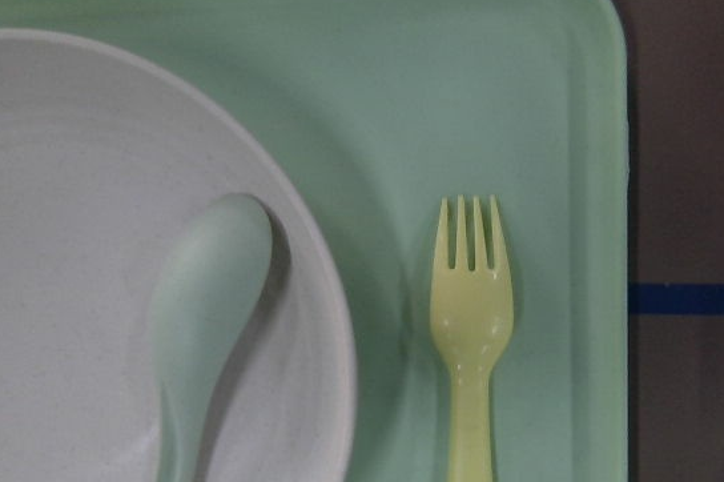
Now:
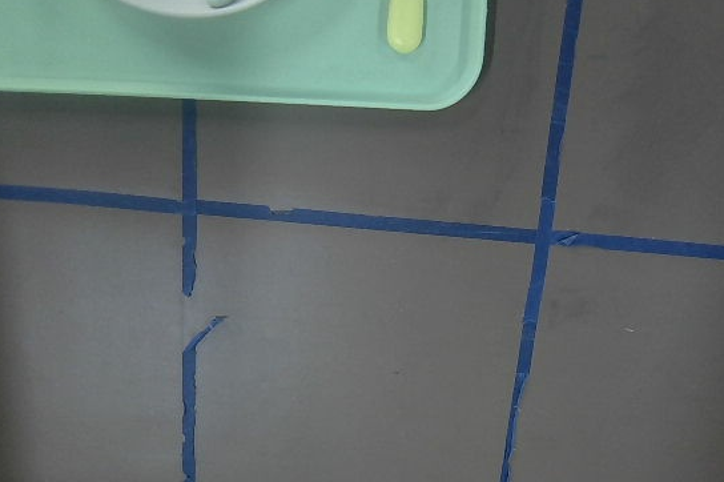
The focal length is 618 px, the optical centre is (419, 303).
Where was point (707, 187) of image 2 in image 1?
out of view
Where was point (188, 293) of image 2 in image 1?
out of view
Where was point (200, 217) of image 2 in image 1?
out of view
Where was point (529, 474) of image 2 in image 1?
out of view
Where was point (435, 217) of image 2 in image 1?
out of view
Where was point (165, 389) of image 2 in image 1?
out of view
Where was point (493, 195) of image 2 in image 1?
out of view
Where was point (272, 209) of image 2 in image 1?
out of view
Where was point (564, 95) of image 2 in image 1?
out of view
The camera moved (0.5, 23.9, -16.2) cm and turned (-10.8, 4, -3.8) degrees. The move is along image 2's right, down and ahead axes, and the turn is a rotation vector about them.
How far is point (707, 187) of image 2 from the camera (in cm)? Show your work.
In image 1: out of view, so can't triangulate
Estimated depth ≈ 41.6 cm
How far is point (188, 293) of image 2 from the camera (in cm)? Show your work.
In image 1: out of view, so can't triangulate
Estimated depth ≈ 43.3 cm
